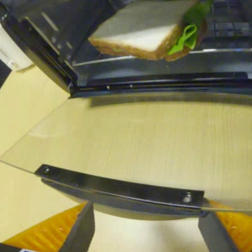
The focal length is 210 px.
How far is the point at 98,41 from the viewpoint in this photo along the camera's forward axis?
23.0cm

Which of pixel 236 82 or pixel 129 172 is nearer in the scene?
pixel 236 82

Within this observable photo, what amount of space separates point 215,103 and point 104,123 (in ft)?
0.517

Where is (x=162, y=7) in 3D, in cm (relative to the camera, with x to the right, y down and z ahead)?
(4.0, -16.3, 21.6)

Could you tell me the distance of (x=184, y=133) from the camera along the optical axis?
251 mm

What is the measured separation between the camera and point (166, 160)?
24.7cm

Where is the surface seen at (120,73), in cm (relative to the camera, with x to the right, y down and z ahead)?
(-0.9, -8.8, 30.6)

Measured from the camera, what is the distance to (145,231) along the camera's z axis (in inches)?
8.52

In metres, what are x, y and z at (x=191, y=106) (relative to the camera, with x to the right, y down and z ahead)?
(0.083, -0.028, 0.262)

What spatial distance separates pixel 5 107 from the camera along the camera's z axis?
17.92 inches

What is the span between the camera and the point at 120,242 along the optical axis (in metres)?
0.221

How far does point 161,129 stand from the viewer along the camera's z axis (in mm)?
267

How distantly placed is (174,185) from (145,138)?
0.259ft

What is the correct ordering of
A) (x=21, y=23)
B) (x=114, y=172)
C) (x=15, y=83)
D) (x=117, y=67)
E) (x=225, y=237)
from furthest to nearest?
(x=15, y=83) → (x=117, y=67) → (x=114, y=172) → (x=21, y=23) → (x=225, y=237)

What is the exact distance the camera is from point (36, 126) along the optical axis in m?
0.373

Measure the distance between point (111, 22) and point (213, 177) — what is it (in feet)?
0.801

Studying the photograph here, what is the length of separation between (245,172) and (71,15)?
1.123 feet

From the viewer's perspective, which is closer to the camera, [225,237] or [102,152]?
[225,237]

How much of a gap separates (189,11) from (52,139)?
0.957ft

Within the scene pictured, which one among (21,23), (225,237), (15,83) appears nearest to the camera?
(225,237)

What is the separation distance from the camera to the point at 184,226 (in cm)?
20.2

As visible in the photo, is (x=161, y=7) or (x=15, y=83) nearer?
(x=161, y=7)

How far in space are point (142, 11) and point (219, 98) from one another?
15.9 centimetres
